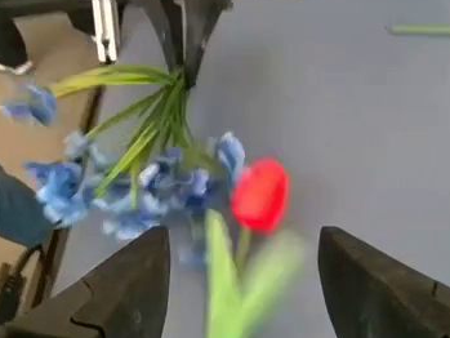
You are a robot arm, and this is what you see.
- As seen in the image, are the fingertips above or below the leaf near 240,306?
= Above
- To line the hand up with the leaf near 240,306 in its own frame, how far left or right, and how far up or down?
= Right by 0.8 centimeters, down by 10.0 centimeters
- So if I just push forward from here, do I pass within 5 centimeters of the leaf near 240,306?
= No
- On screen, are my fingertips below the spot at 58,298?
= No
